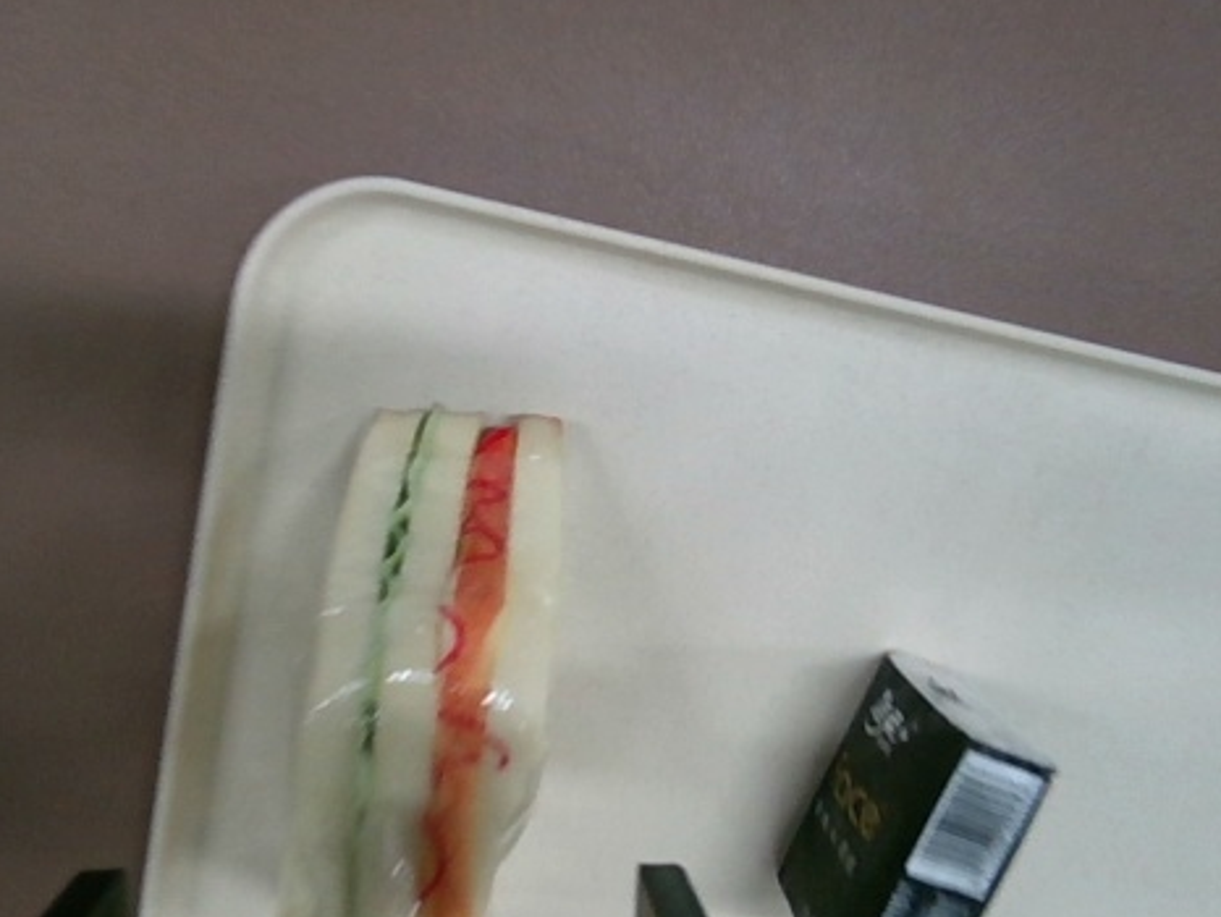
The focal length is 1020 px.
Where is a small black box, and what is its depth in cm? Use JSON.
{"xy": [913, 829], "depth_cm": 23.3}
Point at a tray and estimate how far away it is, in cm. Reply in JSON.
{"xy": [824, 475], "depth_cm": 26.5}
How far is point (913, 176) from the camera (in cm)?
25.1
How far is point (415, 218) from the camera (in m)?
0.25
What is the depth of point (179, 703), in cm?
26.5
